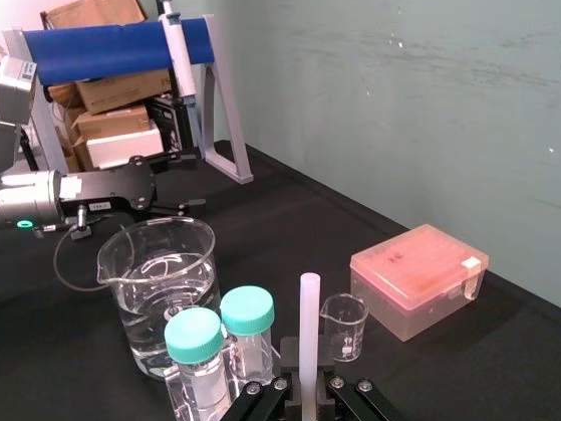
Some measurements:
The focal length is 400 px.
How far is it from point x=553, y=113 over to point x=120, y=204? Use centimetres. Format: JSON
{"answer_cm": 63.7}
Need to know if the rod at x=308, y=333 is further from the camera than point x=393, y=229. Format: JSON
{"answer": false}
